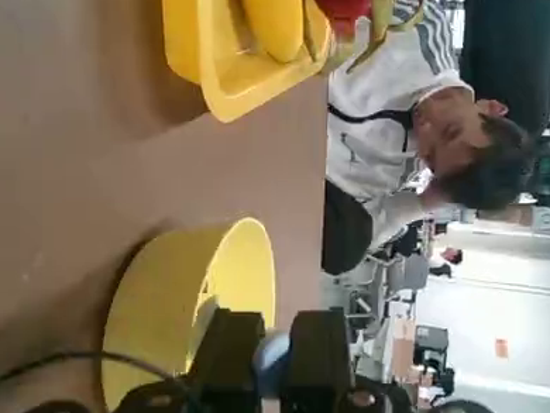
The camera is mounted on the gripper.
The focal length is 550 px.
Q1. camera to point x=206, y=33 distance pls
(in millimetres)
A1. Approx. 240 mm

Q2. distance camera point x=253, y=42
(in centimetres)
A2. Approx. 36.2 cm

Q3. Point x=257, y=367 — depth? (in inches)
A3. Approx. 4.8 in

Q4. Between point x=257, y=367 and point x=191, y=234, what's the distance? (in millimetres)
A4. Approx. 145 mm

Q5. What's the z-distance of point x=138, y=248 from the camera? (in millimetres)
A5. Approx. 267 mm

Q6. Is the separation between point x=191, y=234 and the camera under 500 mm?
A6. Yes

